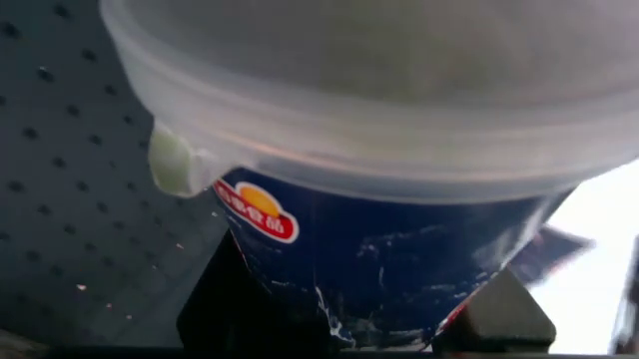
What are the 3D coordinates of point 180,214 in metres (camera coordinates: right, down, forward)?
(-0.134, 0.030, 0.312)

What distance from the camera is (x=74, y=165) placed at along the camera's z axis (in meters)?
0.22

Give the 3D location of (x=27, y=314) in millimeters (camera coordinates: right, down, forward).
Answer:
(-213, 95, 236)

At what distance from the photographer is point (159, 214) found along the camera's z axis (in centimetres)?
29.2

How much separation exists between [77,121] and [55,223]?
75 millimetres

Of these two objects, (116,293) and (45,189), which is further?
(116,293)

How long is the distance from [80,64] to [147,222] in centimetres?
13.9

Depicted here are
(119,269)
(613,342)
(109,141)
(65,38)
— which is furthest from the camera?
(613,342)

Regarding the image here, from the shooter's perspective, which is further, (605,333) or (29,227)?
(605,333)

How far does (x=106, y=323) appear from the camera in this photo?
29.4cm

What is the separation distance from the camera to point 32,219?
0.691ft

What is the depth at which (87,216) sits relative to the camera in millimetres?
239

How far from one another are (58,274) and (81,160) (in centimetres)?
9.3

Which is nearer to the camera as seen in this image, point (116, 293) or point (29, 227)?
point (29, 227)

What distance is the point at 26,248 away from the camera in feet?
0.71

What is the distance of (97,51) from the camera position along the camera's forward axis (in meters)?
0.20

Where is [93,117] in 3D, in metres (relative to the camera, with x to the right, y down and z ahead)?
(-0.149, -0.044, 0.214)

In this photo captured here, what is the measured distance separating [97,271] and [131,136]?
118mm

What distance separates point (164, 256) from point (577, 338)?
0.56 meters

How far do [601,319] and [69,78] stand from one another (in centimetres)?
67.1

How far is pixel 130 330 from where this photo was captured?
1.034ft

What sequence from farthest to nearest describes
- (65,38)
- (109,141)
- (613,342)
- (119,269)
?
1. (613,342)
2. (119,269)
3. (109,141)
4. (65,38)

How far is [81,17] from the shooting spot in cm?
18.7
